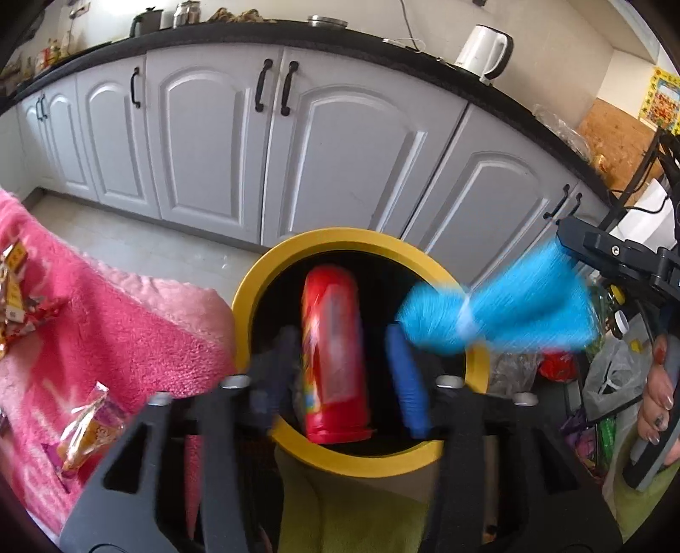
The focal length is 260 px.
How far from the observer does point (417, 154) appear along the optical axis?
20.75 inches

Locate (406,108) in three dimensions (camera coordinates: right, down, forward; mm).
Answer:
(138, -332, 451)

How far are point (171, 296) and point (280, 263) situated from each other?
5.06 inches

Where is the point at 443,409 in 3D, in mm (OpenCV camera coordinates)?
(31, 42, 67)

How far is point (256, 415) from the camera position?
68 millimetres

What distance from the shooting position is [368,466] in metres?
0.160

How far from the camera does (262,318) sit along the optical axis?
0.258 m

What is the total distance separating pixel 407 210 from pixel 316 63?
41.8 centimetres

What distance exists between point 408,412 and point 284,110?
0.583m

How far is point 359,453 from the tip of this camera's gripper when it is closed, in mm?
132

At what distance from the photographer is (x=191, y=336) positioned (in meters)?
0.146

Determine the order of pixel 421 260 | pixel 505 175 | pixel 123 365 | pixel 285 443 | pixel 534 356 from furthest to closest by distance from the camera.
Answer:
pixel 534 356 > pixel 505 175 > pixel 421 260 > pixel 285 443 > pixel 123 365

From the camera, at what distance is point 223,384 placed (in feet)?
0.256

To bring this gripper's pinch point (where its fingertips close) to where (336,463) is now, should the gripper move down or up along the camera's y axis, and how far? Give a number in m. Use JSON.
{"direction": "down", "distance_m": 0.110}

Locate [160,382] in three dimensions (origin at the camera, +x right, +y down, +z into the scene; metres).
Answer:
(-0.107, 0.067, 0.119)

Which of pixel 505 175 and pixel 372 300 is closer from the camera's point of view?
pixel 372 300

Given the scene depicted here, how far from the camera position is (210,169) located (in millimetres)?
618

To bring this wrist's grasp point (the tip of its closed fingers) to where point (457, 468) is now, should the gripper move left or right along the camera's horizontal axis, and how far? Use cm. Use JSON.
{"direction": "right", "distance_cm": 2.8}

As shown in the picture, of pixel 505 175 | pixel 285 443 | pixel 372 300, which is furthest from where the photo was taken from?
pixel 505 175

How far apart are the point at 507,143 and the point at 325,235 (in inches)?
19.21

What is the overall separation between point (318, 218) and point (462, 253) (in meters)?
0.437

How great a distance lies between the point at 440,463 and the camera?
0.157 ft

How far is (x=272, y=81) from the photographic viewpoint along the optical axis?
43.5 cm

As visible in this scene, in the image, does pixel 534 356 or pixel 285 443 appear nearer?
pixel 285 443

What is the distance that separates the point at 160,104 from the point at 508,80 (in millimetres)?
1240

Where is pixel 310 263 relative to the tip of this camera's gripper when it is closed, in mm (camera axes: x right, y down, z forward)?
(-35, -43, 180)

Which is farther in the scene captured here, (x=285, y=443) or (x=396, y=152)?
(x=396, y=152)
